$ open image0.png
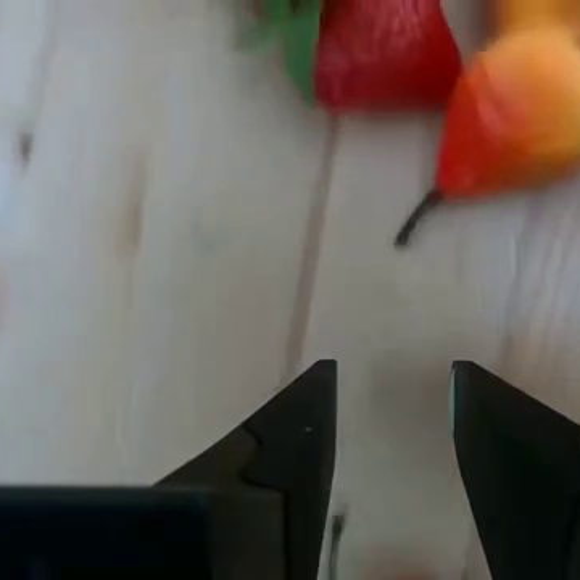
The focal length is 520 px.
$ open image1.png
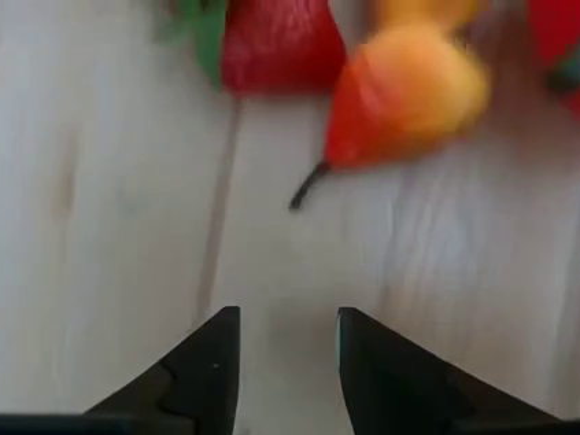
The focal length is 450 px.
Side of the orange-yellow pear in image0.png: right.
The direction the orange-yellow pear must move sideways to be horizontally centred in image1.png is left.
